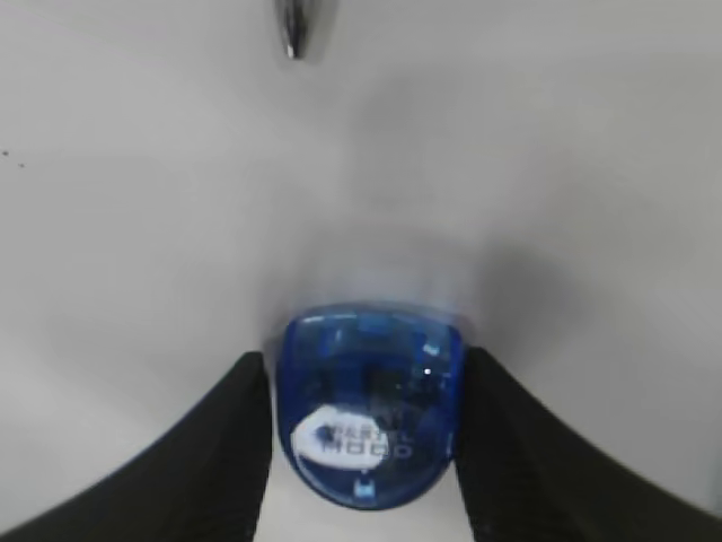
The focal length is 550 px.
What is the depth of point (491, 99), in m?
0.103
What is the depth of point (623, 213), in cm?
10.8
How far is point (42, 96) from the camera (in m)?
0.113
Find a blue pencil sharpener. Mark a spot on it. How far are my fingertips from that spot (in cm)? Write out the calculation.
Where the fingertips would meet: at (358, 365), depth ~ 12.1 cm
Blue pencil sharpener: at (367, 408), depth ~ 10.5 cm
Forward = object depth - fingertip depth = 10.5 - 12.1 = -1.6 cm
Right of the fingertips ~ 0.2 cm
Down from the fingertips ~ 0.5 cm
Straight-line distance = sqrt(forward**2 + right**2 + down**2) = sqrt((-1.6)**2 + 0.2**2 + 0.5**2) = 1.7 cm
